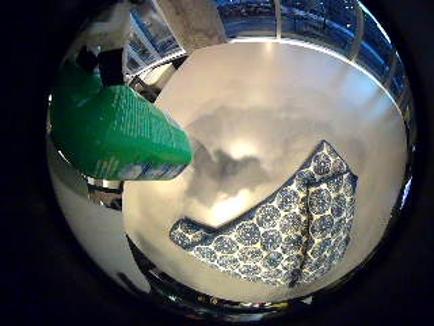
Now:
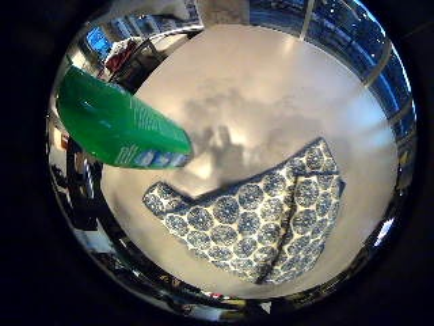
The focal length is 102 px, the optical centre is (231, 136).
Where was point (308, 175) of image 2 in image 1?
[318, 184]
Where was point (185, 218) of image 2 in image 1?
[211, 247]
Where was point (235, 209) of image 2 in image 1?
[255, 231]
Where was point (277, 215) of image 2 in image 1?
[296, 226]
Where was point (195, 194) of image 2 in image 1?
[217, 224]
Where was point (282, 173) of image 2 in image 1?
[293, 187]
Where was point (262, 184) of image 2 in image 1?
[276, 202]
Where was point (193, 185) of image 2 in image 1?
[212, 215]
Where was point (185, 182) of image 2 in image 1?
[204, 214]
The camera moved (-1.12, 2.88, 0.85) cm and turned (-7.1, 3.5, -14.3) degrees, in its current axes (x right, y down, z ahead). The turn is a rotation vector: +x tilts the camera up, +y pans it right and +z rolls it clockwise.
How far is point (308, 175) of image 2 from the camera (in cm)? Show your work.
In image 1: (318, 184)
Lens distortion: too large to triangulate
Depth by eye ≈ 12.1 cm
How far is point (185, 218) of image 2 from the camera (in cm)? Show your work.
In image 1: (211, 247)
Lens distortion: too large to triangulate
Depth by eye ≈ 11.5 cm
